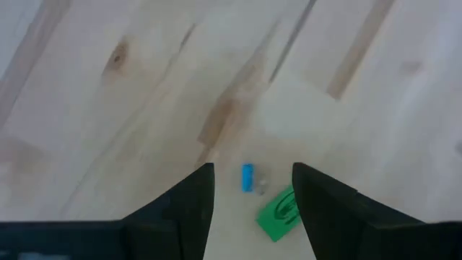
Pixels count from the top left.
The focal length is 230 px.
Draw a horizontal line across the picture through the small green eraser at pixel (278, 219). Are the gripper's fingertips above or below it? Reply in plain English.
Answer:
The gripper's fingertips appear above the small green eraser at pixel (278, 219) in the picture.
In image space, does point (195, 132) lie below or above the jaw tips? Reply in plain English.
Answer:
In the 2D image, point (195, 132) is above the jaw tips.
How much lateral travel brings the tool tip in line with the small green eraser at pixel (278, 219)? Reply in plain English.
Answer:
Roughly 1.7 cm right.
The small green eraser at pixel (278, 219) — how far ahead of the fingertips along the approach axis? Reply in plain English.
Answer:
Estimated 1.7 cm.
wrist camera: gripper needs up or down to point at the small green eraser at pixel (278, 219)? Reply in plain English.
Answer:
That's a move down.
